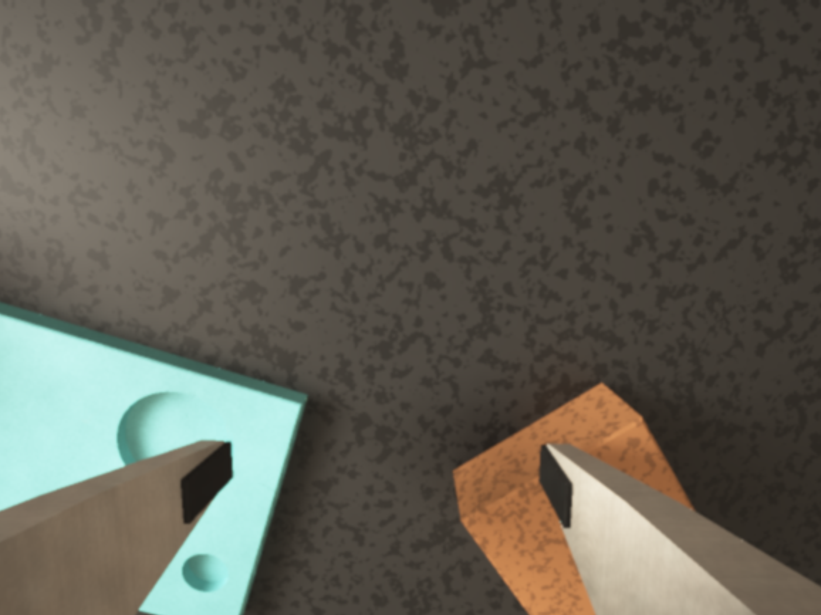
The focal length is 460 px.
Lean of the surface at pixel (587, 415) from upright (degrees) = 0°
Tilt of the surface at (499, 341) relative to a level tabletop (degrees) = 0°
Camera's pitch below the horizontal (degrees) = 80°
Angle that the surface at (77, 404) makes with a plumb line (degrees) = 90°
